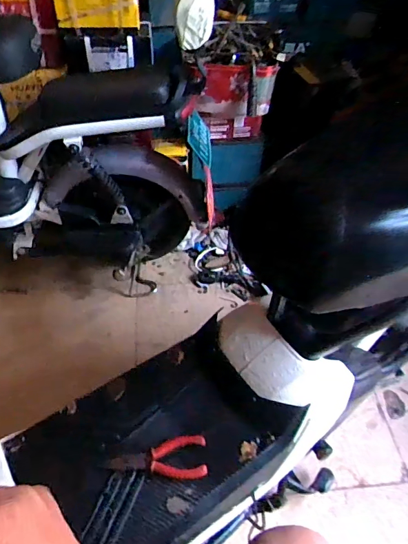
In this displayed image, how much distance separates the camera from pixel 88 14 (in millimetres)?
925

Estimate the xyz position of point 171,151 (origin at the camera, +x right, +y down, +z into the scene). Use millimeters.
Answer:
(-102, -374, 1253)

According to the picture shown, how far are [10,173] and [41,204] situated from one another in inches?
4.89

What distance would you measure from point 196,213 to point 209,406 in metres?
0.81

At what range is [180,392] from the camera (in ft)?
2.20

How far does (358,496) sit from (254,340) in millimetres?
566

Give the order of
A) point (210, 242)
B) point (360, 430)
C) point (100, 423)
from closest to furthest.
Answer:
point (100, 423) < point (360, 430) < point (210, 242)

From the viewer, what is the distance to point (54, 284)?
3.989 ft

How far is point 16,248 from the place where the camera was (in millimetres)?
1154

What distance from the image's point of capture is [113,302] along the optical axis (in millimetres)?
1238

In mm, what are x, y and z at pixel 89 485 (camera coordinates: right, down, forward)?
(-156, 290, 575)

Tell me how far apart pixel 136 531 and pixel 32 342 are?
724 millimetres

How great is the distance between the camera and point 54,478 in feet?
1.92

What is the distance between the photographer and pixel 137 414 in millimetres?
653

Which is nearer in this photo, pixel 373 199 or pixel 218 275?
pixel 373 199

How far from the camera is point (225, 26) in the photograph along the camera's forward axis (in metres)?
1.14

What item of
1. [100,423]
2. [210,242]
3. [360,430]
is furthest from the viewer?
[210,242]

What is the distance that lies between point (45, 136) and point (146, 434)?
674mm

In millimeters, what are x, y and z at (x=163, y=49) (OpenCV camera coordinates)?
(-114, -629, 1128)

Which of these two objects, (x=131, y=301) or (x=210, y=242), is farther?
(x=210, y=242)

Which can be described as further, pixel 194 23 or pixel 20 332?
pixel 20 332

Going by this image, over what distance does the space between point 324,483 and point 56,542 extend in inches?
34.10

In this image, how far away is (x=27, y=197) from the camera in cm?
106.5
